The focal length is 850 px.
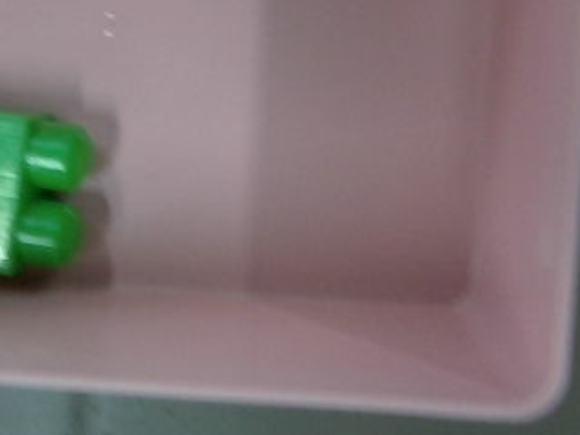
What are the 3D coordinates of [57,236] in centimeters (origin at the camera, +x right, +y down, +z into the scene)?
(-9.3, 0.8, 33.4)

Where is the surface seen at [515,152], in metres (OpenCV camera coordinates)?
(0.081, -0.024, 0.313)

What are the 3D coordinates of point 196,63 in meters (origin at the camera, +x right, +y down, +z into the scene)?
(-0.039, -0.065, 0.350)

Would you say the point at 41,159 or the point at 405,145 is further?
the point at 405,145

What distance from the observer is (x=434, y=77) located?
0.35 meters

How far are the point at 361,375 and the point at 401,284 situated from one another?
0.09 metres

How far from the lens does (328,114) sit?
353 millimetres

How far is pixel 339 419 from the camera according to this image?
38.0 centimetres

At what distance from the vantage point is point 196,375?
27.1 centimetres

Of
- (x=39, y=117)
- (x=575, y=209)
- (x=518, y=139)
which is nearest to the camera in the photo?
(x=575, y=209)

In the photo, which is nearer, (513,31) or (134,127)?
(513,31)

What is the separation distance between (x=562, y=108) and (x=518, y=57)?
54 mm

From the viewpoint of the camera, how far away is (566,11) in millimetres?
266

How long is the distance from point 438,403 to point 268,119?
0.472 ft

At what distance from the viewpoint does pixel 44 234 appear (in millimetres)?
332

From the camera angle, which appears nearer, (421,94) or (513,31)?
(513,31)

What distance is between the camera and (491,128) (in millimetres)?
344

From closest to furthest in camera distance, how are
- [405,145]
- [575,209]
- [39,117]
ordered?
1. [575,209]
2. [39,117]
3. [405,145]

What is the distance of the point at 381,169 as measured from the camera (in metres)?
0.35

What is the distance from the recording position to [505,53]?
328mm

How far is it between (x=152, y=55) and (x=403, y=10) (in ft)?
0.35

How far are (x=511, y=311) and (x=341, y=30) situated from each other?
131 mm

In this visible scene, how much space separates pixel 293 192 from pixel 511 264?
94 millimetres
